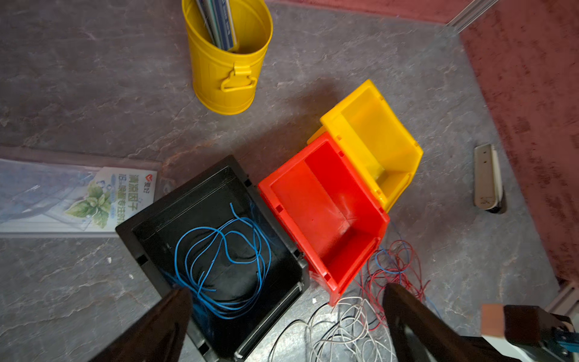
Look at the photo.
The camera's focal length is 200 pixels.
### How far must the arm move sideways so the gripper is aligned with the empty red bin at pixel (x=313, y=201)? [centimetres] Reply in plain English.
Maybe 4.2 cm right.

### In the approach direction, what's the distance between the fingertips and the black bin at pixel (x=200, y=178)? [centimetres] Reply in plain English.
That'd be 12.0 cm.

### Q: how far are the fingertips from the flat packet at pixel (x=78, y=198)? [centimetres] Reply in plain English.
roughly 27.0 cm

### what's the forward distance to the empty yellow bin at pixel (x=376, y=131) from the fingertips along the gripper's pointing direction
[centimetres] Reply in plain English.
Close to 28.7 cm.

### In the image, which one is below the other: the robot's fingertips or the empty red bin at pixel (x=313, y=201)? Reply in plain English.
In the image, the robot's fingertips are below the empty red bin at pixel (x=313, y=201).

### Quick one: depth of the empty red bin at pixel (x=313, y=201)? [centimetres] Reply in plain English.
It's roughly 32.5 cm from the lens.

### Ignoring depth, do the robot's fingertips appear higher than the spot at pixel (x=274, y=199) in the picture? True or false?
False.

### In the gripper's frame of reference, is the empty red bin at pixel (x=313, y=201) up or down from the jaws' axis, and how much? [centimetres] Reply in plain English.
You'd move 8.7 cm down.

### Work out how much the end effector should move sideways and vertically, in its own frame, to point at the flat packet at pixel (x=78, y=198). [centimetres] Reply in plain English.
It's 23.3 cm left and 3.1 cm down in the gripper's frame.

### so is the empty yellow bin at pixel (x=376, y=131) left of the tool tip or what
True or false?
false

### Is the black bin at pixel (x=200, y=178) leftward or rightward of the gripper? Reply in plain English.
Confirmed: left.

